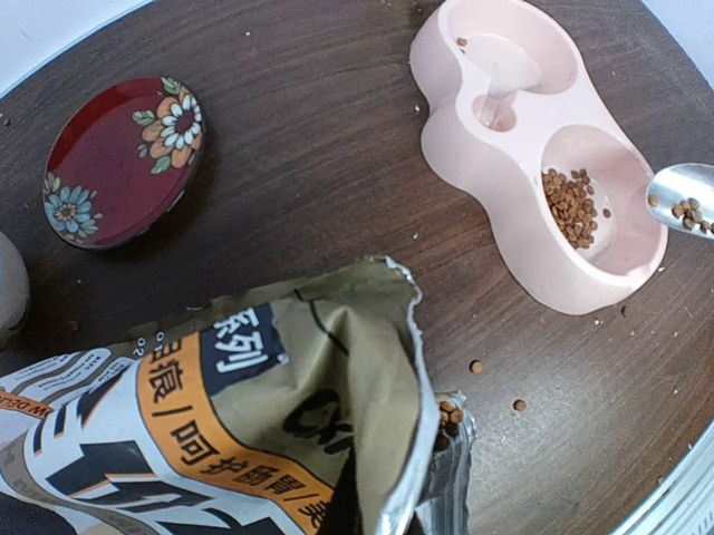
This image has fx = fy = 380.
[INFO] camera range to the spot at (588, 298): 23.8 cm
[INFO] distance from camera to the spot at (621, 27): 35.3 cm
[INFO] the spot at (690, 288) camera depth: 28.3 cm
